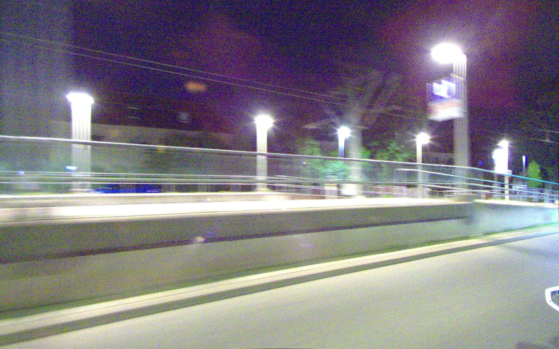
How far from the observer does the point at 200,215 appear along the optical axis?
3.97 m

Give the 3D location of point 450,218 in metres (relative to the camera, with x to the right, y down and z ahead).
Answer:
(4.27, 1.02, 7.23)

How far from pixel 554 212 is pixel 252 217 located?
1222 centimetres

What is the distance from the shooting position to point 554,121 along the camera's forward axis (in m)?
33.2

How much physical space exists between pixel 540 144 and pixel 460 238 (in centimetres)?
3852

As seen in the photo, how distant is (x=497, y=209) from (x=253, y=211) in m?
7.97

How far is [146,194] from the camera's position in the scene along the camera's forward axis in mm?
11640

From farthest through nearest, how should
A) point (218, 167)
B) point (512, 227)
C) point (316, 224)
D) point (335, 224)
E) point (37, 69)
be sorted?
point (218, 167)
point (512, 227)
point (335, 224)
point (316, 224)
point (37, 69)

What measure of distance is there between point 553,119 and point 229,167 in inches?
1486

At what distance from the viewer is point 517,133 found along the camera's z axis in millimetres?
36033

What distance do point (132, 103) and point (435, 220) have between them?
27.0 metres

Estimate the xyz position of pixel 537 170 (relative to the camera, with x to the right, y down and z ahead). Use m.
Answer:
(41.55, -0.97, 46.58)

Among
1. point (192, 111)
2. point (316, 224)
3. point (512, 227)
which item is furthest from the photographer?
point (192, 111)

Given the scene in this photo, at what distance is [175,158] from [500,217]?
18.7m

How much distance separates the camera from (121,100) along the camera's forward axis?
89.5ft

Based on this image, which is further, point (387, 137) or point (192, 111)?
point (192, 111)

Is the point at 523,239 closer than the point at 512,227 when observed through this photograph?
Yes

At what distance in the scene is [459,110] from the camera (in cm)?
768

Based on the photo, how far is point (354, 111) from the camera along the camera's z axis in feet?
40.4

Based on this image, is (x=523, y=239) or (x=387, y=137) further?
(x=387, y=137)

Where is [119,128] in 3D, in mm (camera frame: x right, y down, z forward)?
(-13985, -3948, 24774)

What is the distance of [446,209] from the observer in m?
6.96

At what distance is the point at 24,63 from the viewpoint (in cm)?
321
